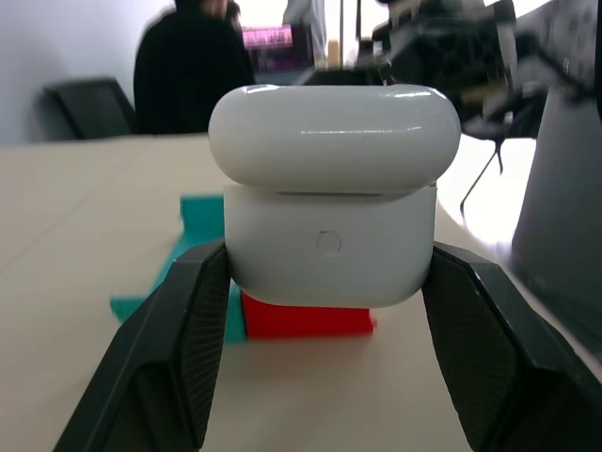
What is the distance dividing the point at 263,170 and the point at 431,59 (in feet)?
0.50

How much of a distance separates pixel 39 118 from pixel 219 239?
3.343 feet

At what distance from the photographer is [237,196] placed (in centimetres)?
8.7

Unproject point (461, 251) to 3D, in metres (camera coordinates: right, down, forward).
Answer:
(0.038, 0.006, 0.087)

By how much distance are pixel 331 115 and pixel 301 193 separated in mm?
18

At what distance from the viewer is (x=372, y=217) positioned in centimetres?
8.3

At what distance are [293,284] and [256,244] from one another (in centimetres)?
1.3

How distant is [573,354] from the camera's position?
58 millimetres

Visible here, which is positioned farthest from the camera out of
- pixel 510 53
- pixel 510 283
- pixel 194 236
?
pixel 194 236

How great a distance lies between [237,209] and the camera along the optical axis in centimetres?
8.7

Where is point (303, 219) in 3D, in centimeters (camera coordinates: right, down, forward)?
(0.1, -0.2, 8.4)

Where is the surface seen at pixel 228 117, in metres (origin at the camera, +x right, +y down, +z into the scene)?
(-0.016, -0.024, 0.079)

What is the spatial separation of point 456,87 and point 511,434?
0.560 ft

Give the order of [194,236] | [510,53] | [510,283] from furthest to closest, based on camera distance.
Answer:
1. [194,236]
2. [510,53]
3. [510,283]

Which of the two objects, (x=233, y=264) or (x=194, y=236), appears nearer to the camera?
(x=233, y=264)

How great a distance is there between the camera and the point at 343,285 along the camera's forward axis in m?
0.09

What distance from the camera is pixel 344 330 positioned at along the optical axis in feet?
0.65

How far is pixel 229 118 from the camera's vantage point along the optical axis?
7.9cm

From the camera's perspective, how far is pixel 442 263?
0.09m

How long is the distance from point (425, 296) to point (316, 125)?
5.2cm

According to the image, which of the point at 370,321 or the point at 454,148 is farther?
the point at 370,321

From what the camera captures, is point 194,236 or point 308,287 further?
point 194,236

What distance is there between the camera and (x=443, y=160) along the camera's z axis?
76mm
